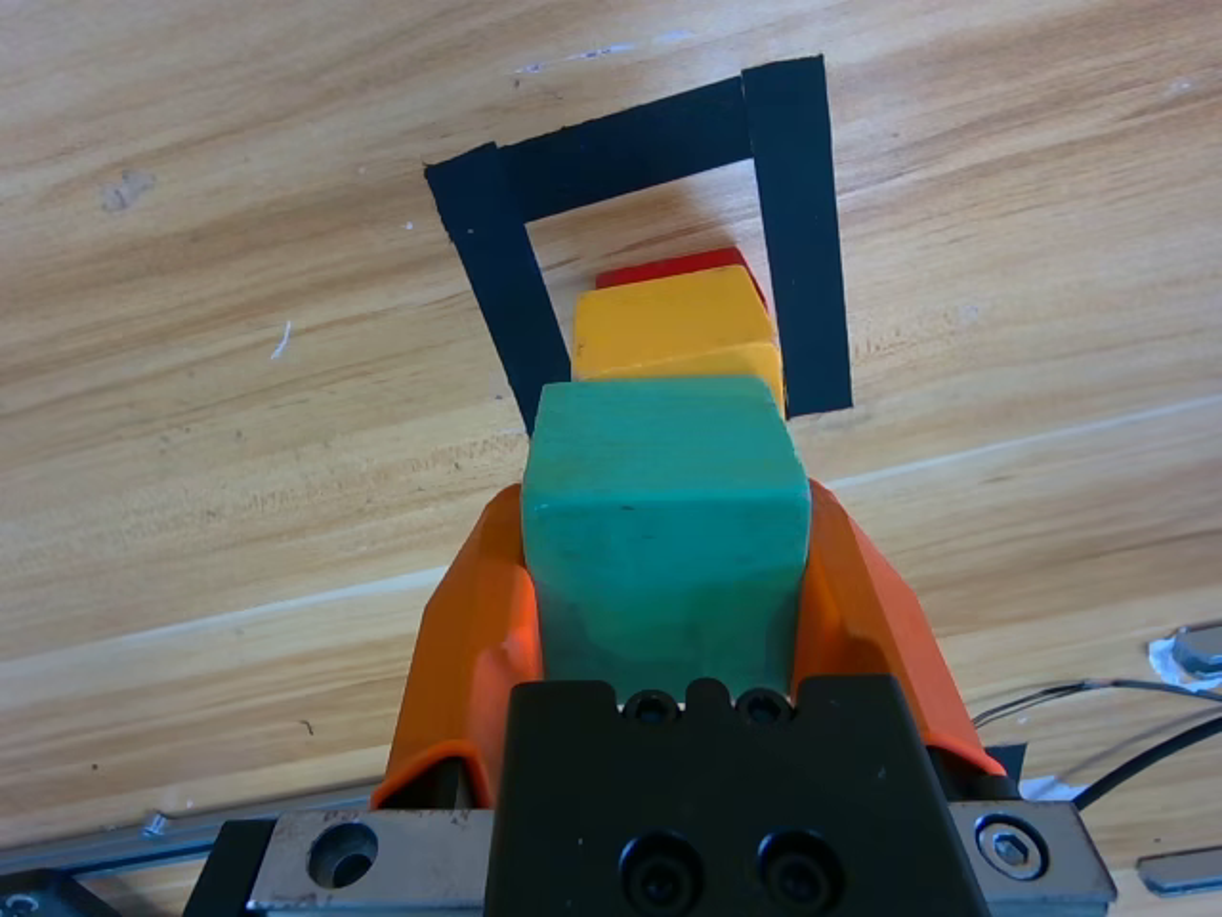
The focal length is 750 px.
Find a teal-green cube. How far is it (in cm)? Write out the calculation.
Position in the image: (663, 488)
Endpoints: (526, 542), (808, 533)
Size in the image = sqrt((808 - 526)^2 + (542 - 533)^2) = 282 px
Physical size ≈ 4.0 cm
Distance from the camera = focal length * physical size / size in the image = 750 * 4.0 / 282 = 10.6 cm
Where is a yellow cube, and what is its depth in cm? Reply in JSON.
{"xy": [697, 323], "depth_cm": 14.6}
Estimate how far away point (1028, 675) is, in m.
0.315
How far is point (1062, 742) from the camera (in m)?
0.343
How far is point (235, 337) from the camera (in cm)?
21.8
